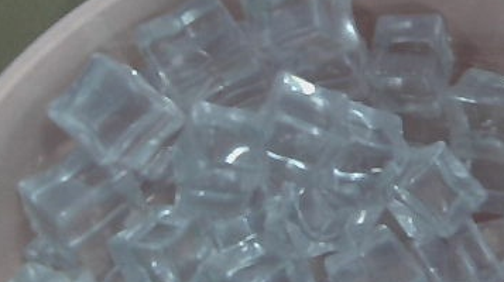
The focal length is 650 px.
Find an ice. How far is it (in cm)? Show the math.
Pixel: (112, 110)
Endpoints: (75, 80), (159, 153)
Span in pixels = √((159 − 75)² + (153 − 80)²) = 111 px
Physical span ≈ 3.0 cm
Depth = focal length × physical span / span in pixels = 650 × 3.0 / 111 = 17.6 cm
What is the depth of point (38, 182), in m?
0.170
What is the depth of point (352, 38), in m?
0.182
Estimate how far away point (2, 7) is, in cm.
23.7
